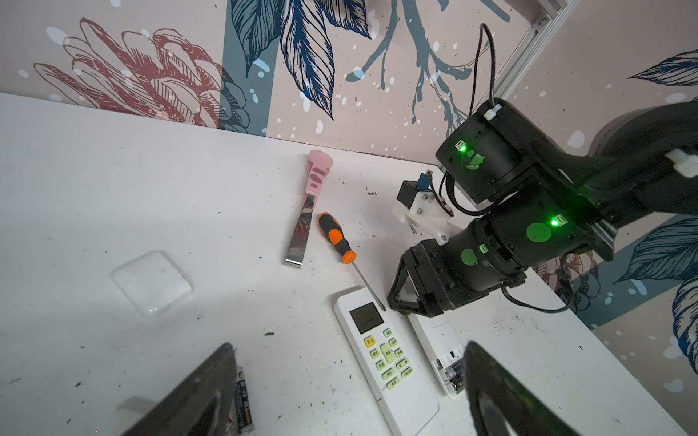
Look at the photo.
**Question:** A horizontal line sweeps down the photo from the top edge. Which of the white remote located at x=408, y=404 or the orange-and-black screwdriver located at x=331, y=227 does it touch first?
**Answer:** The orange-and-black screwdriver.

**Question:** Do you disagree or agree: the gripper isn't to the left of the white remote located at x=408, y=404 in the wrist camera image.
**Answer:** Disagree.

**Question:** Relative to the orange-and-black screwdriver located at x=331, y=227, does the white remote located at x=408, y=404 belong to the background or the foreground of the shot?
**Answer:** The foreground.

